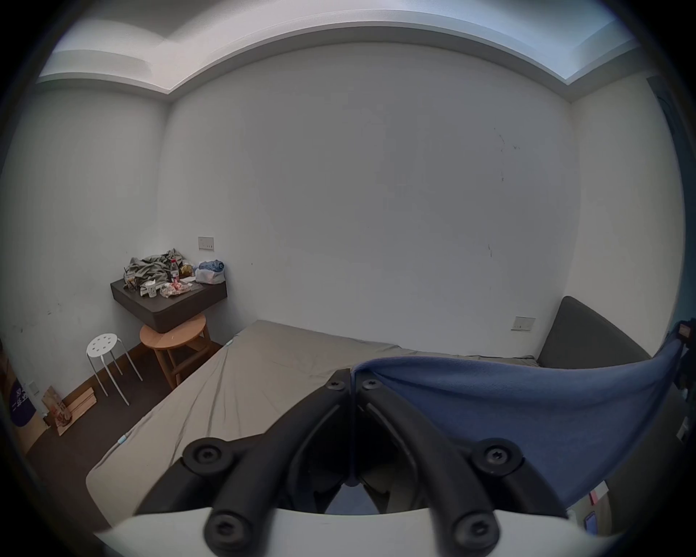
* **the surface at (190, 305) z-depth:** 1.014 m
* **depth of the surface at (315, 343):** 1.155 m
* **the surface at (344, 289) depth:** 1.158 m
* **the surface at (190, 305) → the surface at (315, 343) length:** 0.808 m
